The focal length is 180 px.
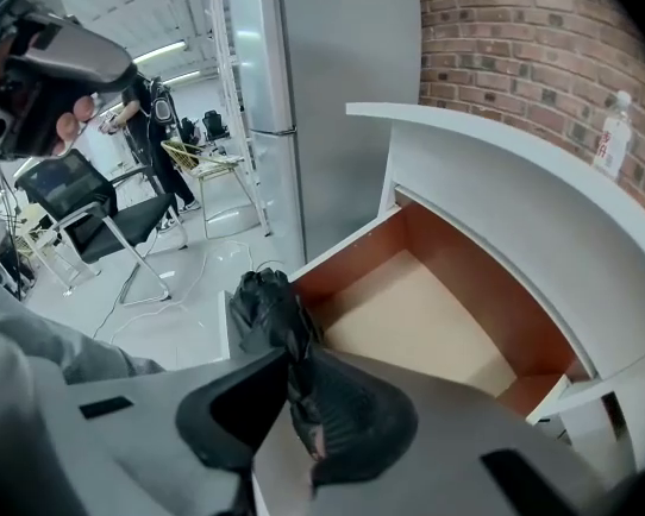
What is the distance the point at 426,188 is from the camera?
172mm

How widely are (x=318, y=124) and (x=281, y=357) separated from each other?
21.27 inches

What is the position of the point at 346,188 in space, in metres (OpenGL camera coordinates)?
(0.090, 0.247, -0.618)

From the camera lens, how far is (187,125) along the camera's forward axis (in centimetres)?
328.9

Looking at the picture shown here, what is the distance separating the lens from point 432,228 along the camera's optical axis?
0.208 metres

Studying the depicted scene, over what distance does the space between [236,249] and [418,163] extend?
3.803 feet

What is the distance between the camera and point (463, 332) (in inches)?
8.22

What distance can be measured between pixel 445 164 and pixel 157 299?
50.20 inches

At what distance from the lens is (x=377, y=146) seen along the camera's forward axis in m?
0.564

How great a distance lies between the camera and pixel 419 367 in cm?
20.5

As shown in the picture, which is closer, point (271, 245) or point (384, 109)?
point (384, 109)

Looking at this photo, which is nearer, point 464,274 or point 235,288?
point 464,274

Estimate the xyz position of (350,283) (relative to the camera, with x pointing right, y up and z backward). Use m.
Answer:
(0.048, -0.044, -0.307)

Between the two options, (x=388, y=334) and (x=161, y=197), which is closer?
(x=388, y=334)

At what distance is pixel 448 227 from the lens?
18.0 cm

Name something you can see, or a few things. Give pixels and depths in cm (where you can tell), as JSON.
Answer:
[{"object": "empty drawer", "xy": [434, 316], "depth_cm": 23.6}, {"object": "umbrella", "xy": [265, 302]}]

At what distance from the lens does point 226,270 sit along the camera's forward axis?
0.975 m

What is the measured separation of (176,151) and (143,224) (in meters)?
0.467
